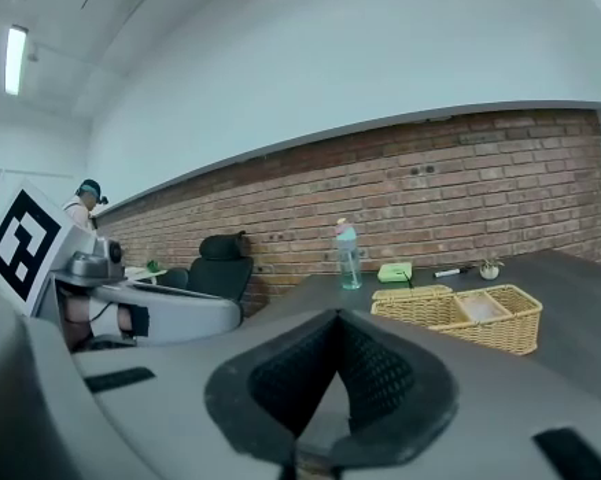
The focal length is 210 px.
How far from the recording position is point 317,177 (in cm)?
100.6

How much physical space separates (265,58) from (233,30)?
463 millimetres

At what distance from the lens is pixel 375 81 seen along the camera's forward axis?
2.249 feet

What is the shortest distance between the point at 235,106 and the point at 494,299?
1.35 meters

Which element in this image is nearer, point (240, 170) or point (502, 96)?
point (502, 96)

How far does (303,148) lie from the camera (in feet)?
3.34

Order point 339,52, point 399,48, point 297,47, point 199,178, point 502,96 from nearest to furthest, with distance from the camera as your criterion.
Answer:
point 502,96
point 399,48
point 339,52
point 297,47
point 199,178

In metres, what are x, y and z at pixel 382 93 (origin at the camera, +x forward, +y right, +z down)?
(0.684, 0.321, -0.608)

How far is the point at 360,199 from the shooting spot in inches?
36.39

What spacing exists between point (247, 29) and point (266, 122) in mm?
742

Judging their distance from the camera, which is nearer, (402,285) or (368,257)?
(402,285)

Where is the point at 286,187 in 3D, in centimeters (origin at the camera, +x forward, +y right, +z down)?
(109.6, -8.2, -28.1)

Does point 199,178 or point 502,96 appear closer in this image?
point 502,96

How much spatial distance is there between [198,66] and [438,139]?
1618mm

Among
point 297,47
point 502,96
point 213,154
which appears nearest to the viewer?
point 502,96

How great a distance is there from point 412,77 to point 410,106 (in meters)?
0.14

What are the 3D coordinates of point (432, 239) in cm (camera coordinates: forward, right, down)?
(79.6, 57.9, 1.0)

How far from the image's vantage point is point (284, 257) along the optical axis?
1.16m

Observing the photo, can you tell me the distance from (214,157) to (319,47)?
2.686 feet

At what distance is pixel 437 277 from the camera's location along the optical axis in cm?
68.1

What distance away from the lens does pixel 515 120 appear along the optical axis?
1.713 feet

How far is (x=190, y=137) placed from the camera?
3.987 feet

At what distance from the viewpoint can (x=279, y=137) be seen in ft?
3.03
